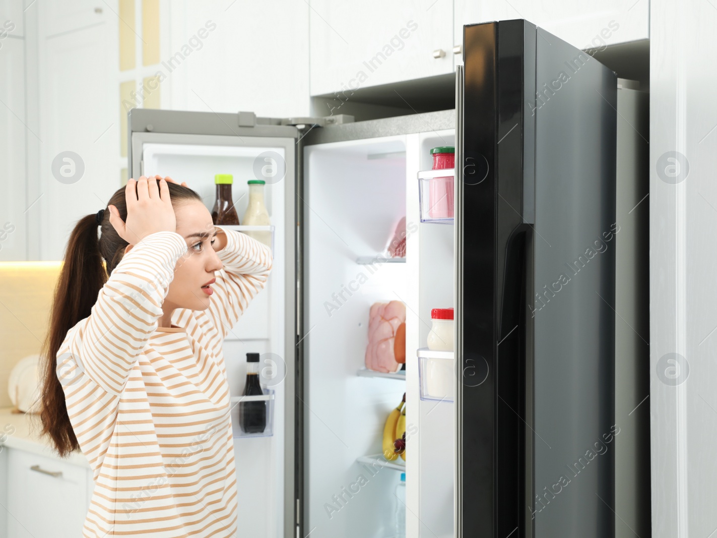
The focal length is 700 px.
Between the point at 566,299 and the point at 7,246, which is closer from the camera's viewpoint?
the point at 566,299

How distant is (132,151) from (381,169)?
638mm

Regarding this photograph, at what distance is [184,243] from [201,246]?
0.12 m

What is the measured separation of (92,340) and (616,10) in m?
1.02

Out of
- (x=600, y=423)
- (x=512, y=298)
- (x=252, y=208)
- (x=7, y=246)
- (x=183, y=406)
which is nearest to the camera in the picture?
(x=512, y=298)

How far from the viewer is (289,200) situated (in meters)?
1.62

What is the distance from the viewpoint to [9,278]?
2.67 m

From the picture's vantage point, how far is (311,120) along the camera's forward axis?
164 centimetres

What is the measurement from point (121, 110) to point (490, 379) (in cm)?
183

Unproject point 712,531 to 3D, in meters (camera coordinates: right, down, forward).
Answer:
(0.58, 0.43, 1.13)

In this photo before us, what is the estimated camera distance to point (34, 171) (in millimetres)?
2432

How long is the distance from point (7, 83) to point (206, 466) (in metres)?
1.74

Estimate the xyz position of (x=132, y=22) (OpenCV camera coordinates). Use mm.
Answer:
(-690, -752, 2145)

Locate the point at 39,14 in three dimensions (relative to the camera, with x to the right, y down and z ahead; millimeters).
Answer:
(-1110, -884, 2448)

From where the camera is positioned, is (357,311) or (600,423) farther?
(357,311)

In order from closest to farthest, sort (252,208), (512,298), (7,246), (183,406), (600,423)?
(512,298) → (600,423) → (183,406) → (252,208) → (7,246)

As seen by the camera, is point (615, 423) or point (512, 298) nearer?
point (512, 298)

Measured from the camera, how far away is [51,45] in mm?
2424

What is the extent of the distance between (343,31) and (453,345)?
78 centimetres

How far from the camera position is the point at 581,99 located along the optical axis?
0.95m

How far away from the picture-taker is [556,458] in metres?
0.88

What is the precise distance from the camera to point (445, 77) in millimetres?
1480

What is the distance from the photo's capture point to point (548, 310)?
837mm
